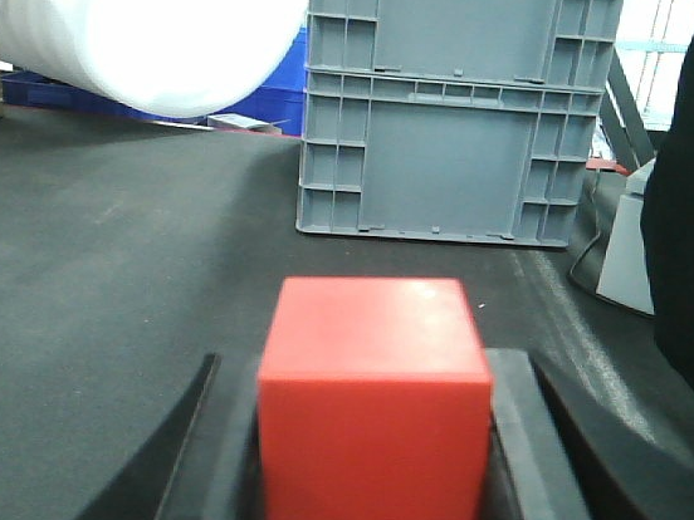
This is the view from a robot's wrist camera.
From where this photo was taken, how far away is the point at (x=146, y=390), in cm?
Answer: 53.8
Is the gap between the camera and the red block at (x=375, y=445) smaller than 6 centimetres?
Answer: no
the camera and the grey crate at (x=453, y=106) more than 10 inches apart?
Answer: yes
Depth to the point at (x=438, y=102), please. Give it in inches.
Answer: 31.9
